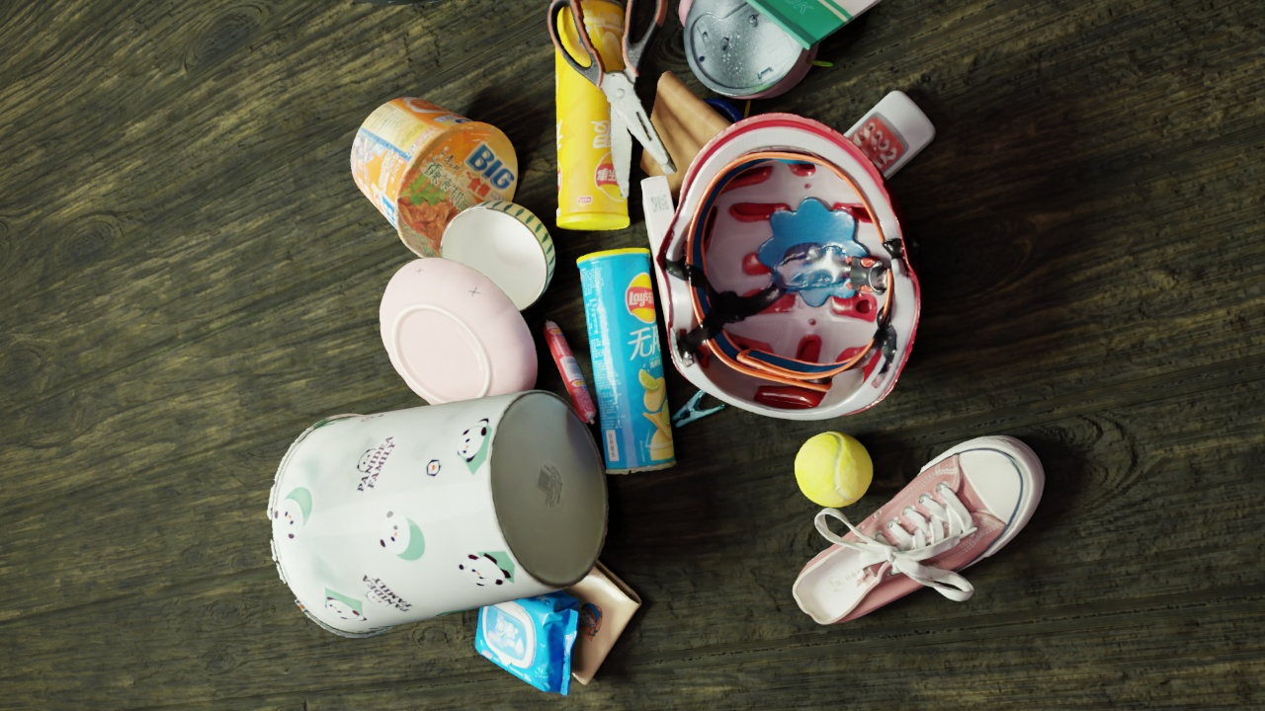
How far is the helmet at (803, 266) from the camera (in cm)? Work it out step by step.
Opposite edges: (786, 114), (786, 419)
Real size ≈ 25.2 cm
Size in the image = 419 - 114 = 305 px
Focal length ≈ 910 px
Distance = focal length × real size / size in the image = 910 × 25.2 / 305 = 75.2 cm
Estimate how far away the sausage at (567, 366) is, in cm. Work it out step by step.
Opposite edges: (548, 320), (592, 424)
Real size ≈ 11.2 cm
Size in the image = √((592 - 548)² + (424 - 320)²) = 113 px
Distance = focal length × real size / size in the image = 910 × 11.2 / 113 = 90.2 cm
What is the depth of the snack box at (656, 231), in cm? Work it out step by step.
Opposite edges: (653, 176), (670, 323)
Real size ≈ 13.7 cm
Size in the image = √((670 - 653)² + (323 - 176)²) = 148 px
Distance = focal length × real size / size in the image = 910 × 13.7 / 148 = 84.2 cm
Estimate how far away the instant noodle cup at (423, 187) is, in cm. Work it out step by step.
Opposite edges: (386, 101), (467, 208)
Real size ≈ 13.9 cm
Size in the image = √((467 - 386)² + (208 - 101)²) = 134 px
Distance = focal length × real size / size in the image = 910 × 13.9 / 134 = 94.4 cm
